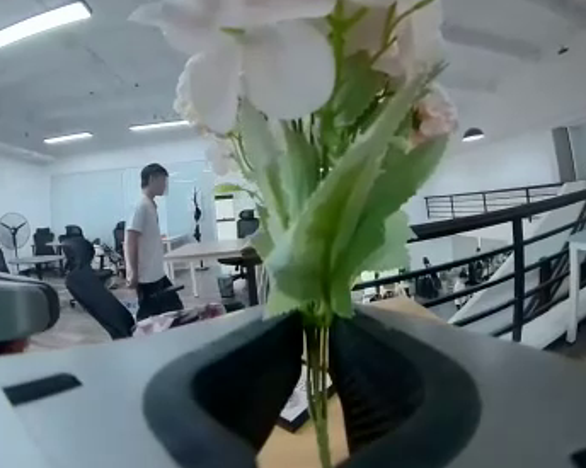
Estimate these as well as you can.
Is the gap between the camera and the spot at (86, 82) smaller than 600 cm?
yes
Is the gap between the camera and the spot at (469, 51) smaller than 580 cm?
yes
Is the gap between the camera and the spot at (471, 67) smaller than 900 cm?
yes
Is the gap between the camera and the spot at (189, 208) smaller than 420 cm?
no
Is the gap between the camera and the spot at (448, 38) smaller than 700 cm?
yes
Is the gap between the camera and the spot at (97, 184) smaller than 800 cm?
yes
